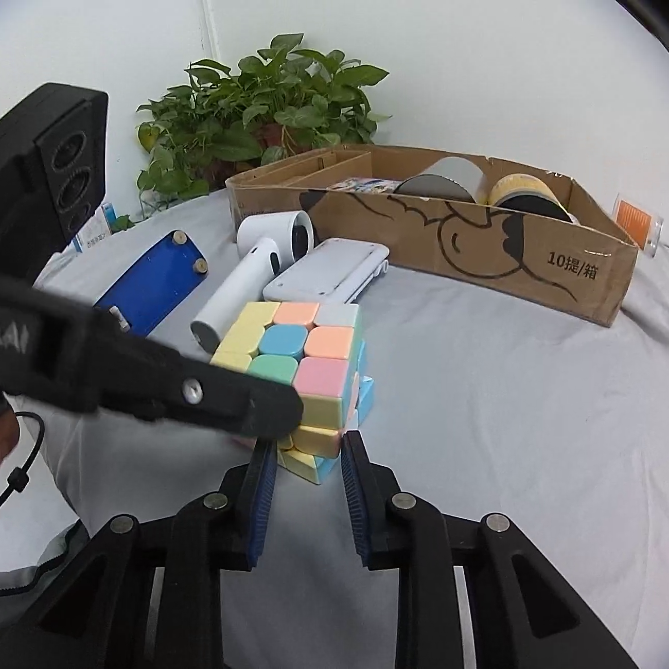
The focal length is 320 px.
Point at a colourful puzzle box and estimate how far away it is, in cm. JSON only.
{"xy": [310, 347], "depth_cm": 12.9}
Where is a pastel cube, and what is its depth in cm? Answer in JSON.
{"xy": [281, 340], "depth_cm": 13.4}
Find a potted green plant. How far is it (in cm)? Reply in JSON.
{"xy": [290, 101], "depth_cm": 47.7}
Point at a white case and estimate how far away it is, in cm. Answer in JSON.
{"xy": [338, 268], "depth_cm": 24.2}
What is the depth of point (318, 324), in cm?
13.8
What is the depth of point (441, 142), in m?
0.538
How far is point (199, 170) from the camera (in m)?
0.644
